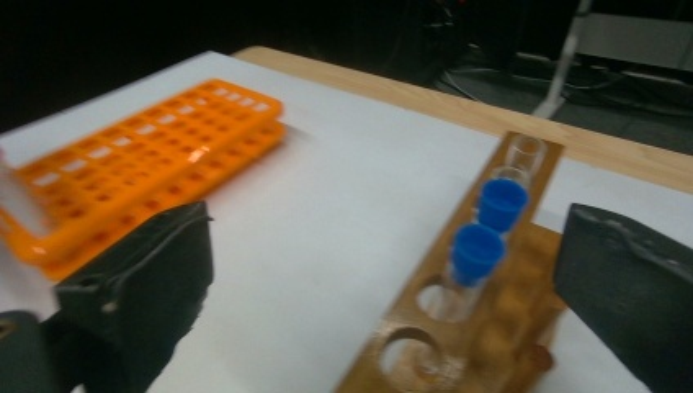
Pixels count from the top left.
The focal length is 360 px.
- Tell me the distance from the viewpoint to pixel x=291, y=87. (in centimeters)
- Estimated at 49 centimeters.
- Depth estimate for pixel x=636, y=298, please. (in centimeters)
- It's roughly 7 centimeters from the lens.
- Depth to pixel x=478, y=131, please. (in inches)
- Its depth is about 15 inches.
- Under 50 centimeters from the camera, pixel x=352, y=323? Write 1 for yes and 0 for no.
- 1
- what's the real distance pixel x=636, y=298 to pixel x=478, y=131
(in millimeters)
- Close to 339 millimeters.
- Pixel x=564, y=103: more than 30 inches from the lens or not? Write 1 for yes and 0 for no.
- 1
